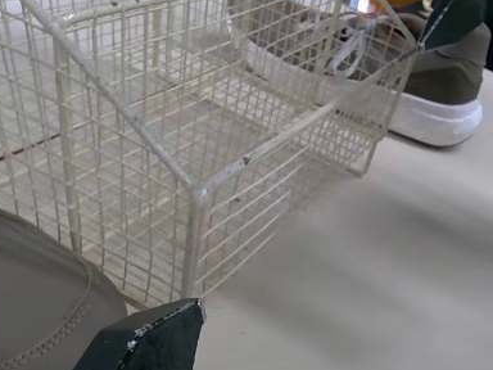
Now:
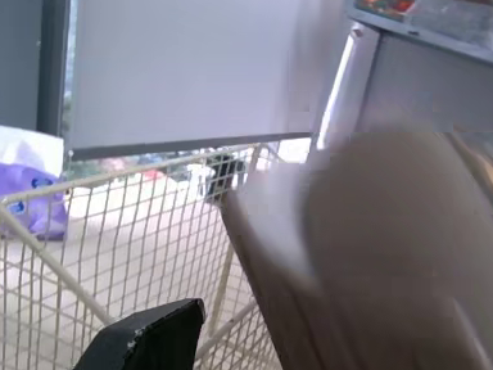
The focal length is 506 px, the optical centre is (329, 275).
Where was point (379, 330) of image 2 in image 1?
moved
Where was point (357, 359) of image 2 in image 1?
moved
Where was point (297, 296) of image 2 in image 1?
moved
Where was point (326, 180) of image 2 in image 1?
moved
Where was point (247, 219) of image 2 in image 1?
out of view
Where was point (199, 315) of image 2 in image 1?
on the gripper
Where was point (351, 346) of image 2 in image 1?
moved
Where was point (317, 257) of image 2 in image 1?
moved
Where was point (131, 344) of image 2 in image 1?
on the gripper
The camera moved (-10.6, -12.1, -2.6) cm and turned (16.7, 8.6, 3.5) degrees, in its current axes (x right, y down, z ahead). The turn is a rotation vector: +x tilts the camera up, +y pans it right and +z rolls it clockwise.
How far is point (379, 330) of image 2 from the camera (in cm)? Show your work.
Same point in image 1: it moved, so can't triangulate
Depth by eye ≈ 7.4 cm
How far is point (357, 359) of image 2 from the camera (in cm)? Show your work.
Same point in image 1: it moved, so can't triangulate
Depth by eye ≈ 7.5 cm
